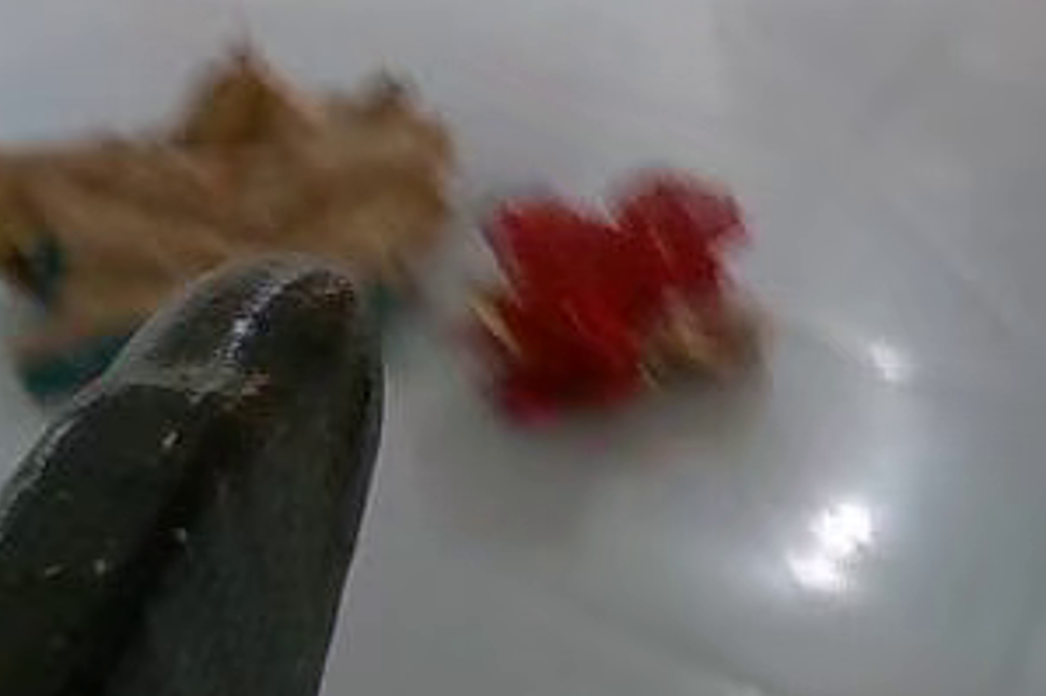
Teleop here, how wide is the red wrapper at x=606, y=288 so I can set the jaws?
roughly 6.6 centimeters

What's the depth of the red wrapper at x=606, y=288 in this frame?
I'd estimate 33.1 centimeters.

